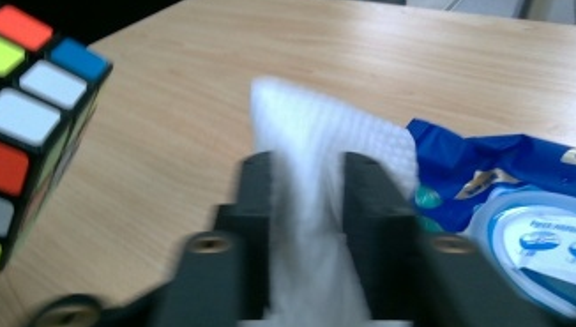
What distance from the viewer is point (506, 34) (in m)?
0.39

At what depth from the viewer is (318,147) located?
0.10 m

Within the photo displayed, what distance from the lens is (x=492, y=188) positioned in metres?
0.21

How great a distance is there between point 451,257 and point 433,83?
0.974 feet

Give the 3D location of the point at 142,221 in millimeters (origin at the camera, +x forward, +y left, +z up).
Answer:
(247, 95, -38)

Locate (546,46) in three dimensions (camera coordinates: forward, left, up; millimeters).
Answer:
(361, -240, 109)

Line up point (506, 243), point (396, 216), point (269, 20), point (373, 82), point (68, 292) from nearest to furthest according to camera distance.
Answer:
1. point (396, 216)
2. point (506, 243)
3. point (68, 292)
4. point (373, 82)
5. point (269, 20)

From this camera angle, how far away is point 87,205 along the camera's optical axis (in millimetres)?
264

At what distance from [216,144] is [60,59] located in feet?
0.62

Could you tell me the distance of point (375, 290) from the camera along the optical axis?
77mm

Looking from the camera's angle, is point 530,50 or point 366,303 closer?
point 366,303

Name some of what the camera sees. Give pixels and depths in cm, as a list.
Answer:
- white wet wipe [304,151]: 10.3 cm

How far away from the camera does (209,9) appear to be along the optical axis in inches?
21.14

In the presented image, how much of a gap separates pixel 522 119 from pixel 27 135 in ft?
1.00

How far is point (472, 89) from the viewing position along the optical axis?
12.67 inches

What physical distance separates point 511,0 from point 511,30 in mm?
2028

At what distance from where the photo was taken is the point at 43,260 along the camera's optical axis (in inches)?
9.09
